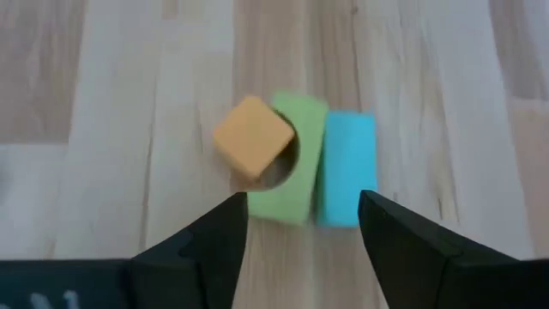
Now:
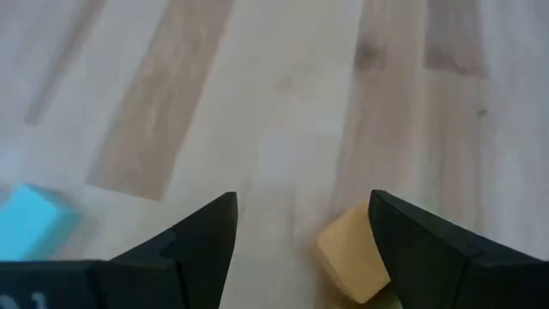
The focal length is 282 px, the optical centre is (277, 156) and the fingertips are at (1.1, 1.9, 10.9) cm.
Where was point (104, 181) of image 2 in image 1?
[3, 138]
